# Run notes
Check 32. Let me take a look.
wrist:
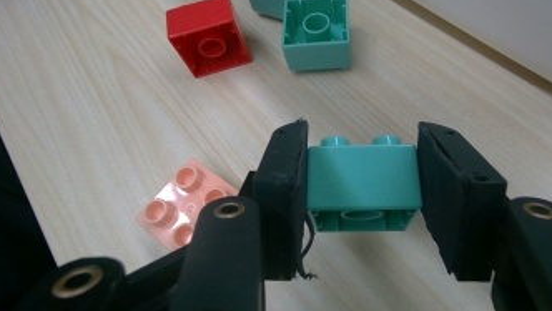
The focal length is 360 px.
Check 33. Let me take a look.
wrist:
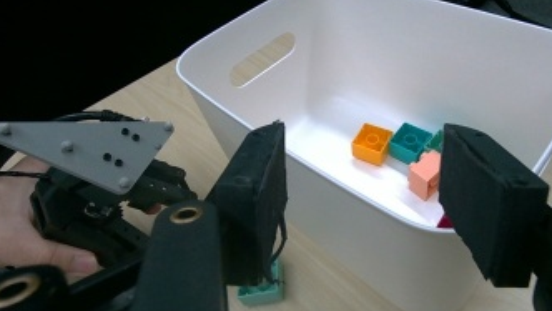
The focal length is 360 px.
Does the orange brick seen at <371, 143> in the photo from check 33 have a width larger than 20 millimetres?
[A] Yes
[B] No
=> [A] Yes
